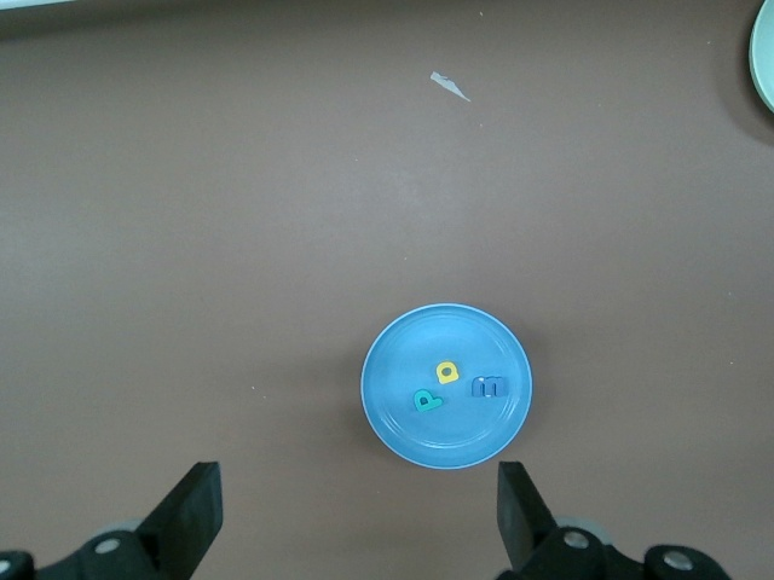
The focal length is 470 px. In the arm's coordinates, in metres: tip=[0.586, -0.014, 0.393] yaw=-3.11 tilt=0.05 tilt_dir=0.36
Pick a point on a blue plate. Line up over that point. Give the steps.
Blue plate: pixel (448, 337)
Spot straight below the gripper: (399, 315)
Gap right in the image ≈ 0.057 m
Gap up in the image ≈ -0.031 m
Image right, in the arm's axes = (cos(yaw), sin(yaw)) = (cos(-3.11), sin(-3.11)) = (-1.000, -0.032)
Image up, in the arm's axes = (-sin(yaw), cos(yaw)) = (0.032, -1.000)
Move = gap right * image right + gap up * image up = 0.057 * (-1.000, -0.032) + (-0.031) * (0.032, -1.000) = (-0.058, 0.029) m
New position = tip + move = (0.586, -0.014) + (-0.058, 0.029) = (0.528, 0.015) m
Length of the move = sqrt((-0.058)^2 + 0.029^2) = 0.065 m
Lined up to begin with (within 0.02 m)? 0.065 >= 0.02, so no
